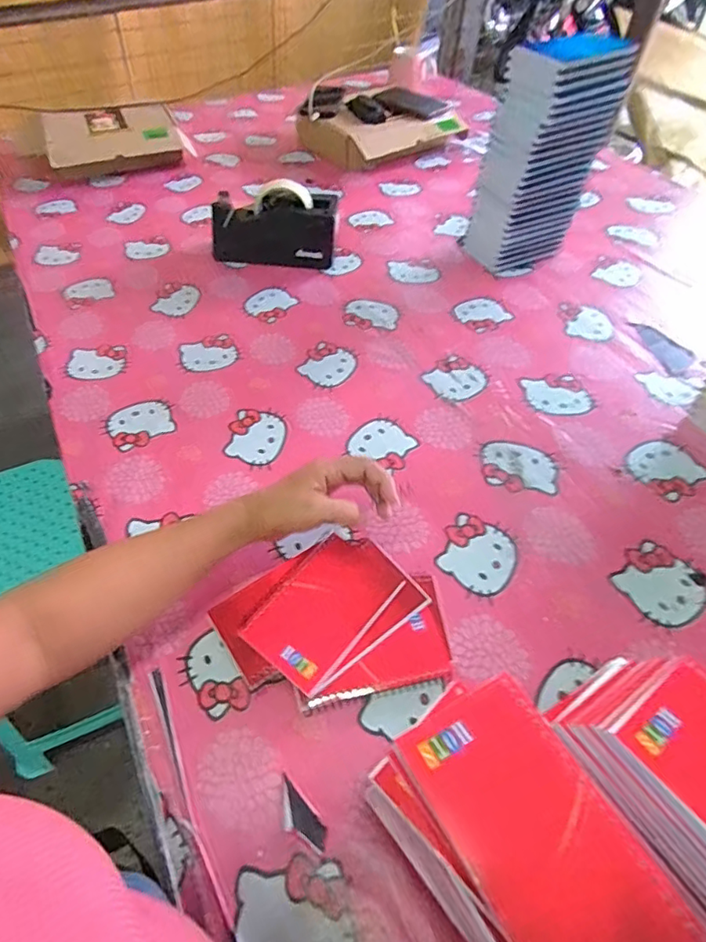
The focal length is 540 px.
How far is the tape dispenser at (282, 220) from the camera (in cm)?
86.4
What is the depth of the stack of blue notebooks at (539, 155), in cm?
78.9
